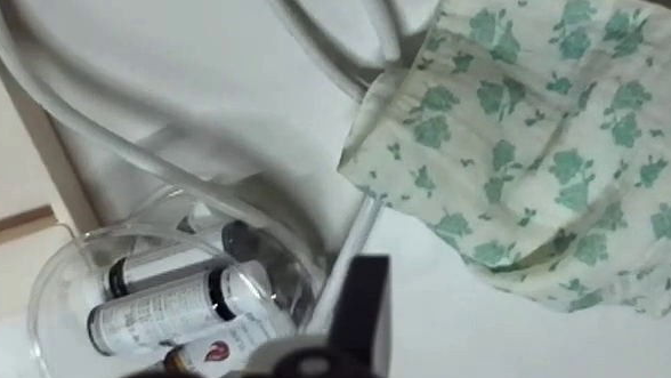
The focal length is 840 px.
| distance from camera to the spot at pixel x=344, y=104 | 394 mm |
| distance from camera to the cloth near x=573, y=135 | 326 mm |
| distance from camera to the spot at pixel x=468, y=131 | 333 mm |
| distance from camera to the spot at pixel x=228, y=112 | 410 mm |
